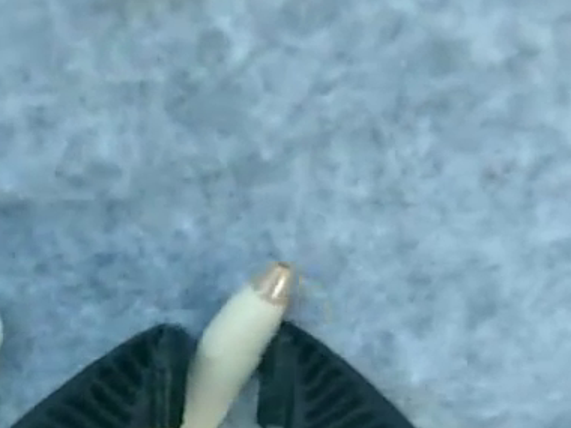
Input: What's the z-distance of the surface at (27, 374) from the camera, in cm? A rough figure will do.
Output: Approximately 12 centimeters.
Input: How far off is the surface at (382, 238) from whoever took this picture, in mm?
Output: The camera is 113 millimeters from the surface at (382, 238).
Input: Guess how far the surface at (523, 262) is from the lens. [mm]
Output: Estimated at 114 millimeters.
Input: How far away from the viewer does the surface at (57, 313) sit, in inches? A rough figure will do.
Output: Estimated at 5 inches.
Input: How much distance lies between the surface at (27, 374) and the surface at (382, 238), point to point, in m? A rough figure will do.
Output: My estimate is 0.07 meters.
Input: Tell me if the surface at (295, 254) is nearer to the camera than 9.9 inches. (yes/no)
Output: yes
